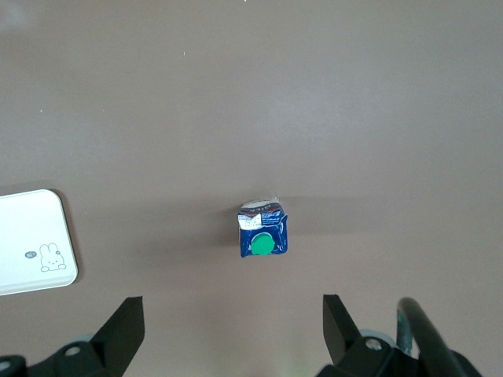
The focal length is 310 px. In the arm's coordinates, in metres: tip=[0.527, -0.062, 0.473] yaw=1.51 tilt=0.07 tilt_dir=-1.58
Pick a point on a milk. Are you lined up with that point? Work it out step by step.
Milk: pixel (263, 229)
Spot straight below the gripper: (262, 191)
Offset right in the image: about 0.008 m
Offset up in the image: about -0.031 m
Image right, in the arm's axes = (cos(yaw), sin(yaw)) = (cos(1.51), sin(1.51)) = (0.061, 0.998)
Image up, in the arm's axes = (-sin(yaw), cos(yaw)) = (-0.998, 0.061)
Move = offset right * image right + offset up * image up = 0.008 * (0.061, 0.998) + (-0.031) * (-0.998, 0.061) = (0.031, 0.006) m
Goal = tip + move = (0.527, -0.062) + (0.031, 0.006) = (0.558, -0.056) m
Length of the move = sqrt(0.031^2 + 0.006^2) = 0.032 m
Lined up (within 0.02 m)? 0.032 >= 0.02, so no
